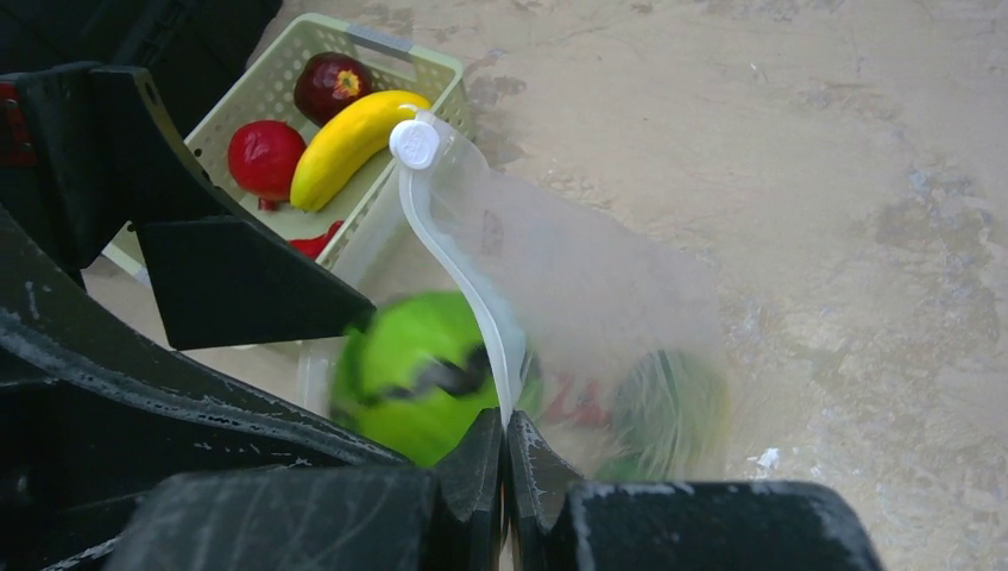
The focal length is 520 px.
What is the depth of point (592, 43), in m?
0.531
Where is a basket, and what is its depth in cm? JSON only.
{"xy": [410, 68], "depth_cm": 46.9}
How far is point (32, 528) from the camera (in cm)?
9.5
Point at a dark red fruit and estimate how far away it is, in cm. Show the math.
Location: (334, 82)
Opposite edges: (296, 105), (359, 62)
Apparent size = √((359 − 296)² + (105 − 62)²) = 76 px
Real size ≈ 7.6 cm
Distance from the camera = focal length × real size / apparent size = 520 × 7.6 / 76 = 52.0 cm
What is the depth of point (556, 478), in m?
0.088
